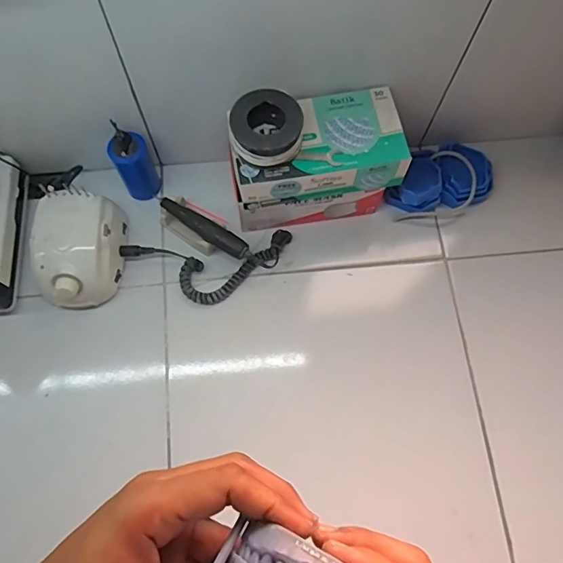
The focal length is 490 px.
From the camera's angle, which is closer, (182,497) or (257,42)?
(182,497)

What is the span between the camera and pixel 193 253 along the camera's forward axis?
692mm

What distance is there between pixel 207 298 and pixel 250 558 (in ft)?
1.456

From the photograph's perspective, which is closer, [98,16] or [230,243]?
[98,16]

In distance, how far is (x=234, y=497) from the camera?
249 millimetres

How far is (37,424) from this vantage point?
0.699m

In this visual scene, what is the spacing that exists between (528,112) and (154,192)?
22.39 inches

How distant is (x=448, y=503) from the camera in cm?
60.7

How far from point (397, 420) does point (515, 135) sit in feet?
1.535

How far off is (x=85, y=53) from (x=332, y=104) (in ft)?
0.965

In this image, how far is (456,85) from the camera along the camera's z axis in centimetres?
71.9

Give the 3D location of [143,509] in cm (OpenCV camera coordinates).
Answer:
(-6.8, 11.2, 24.1)

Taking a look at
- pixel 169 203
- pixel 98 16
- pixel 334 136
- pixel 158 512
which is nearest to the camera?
pixel 158 512

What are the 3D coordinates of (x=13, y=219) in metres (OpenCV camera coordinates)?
(-0.356, -0.082, 0.650)

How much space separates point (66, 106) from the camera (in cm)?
62.8

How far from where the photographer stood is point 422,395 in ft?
2.145

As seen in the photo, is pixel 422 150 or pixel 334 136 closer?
pixel 334 136

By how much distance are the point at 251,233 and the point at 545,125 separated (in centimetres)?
47.5

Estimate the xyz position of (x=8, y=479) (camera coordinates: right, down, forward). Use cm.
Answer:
(-37.5, 27.3, 67.4)

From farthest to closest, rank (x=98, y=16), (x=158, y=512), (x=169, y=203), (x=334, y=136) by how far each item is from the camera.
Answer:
(x=169, y=203), (x=334, y=136), (x=98, y=16), (x=158, y=512)

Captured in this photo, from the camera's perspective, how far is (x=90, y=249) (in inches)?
24.37

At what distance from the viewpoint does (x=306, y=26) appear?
2.233 feet

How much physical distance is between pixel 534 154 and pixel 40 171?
2.400 ft
